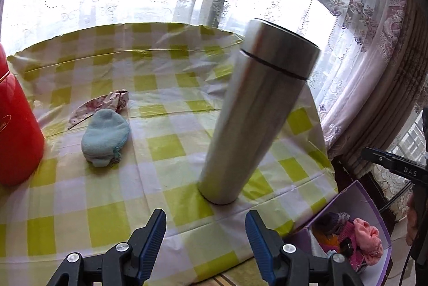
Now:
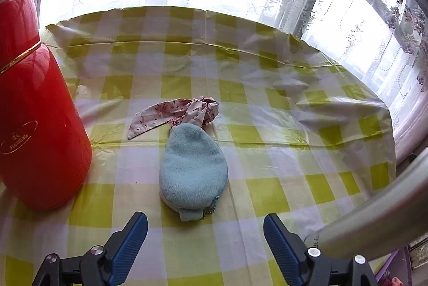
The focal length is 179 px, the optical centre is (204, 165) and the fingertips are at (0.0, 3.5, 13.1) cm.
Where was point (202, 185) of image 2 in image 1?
[106, 141]
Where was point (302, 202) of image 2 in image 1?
[198, 148]
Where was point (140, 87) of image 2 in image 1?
[76, 93]
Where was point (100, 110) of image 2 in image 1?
[50, 115]
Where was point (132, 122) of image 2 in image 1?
[70, 118]
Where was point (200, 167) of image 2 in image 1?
[108, 132]
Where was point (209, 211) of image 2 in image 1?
[115, 160]
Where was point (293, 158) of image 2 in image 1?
[194, 119]
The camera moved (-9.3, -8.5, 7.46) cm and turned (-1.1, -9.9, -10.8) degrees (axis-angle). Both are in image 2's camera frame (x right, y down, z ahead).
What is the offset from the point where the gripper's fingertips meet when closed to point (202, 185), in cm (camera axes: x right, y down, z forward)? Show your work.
Match in image 1: (106, 141)
Lens distortion: too large to triangulate
Estimated depth ≈ 18.7 cm
Right of the camera = (x − centre x) × depth / focal length = (202 − 204) × 18.7 / 179 = -0.2 cm
Down from the camera = (y − centre y) × depth / focal length = (185 − 165) × 18.7 / 179 = 2.1 cm
Offset = (right, down, depth) − fingertips = (-0.2, 2.1, 18.7) − (0.0, 3.5, 13.1) = (-0.2, -1.4, 5.6) cm
Would the fingertips close on that exact spot? no
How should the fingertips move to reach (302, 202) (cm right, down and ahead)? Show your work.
Match in image 1: (198, 148)
Lens distortion: too large to triangulate
Estimated depth ≈ 23.2 cm
Right of the camera ≈ 14.4 cm
Down from the camera ≈ 5.3 cm
Offset = (right, down, depth) − fingertips = (14.4, 5.3, 23.2) − (0.0, 3.5, 13.1) = (14.4, 1.8, 10.1) cm
Would the fingertips close on that exact spot? no
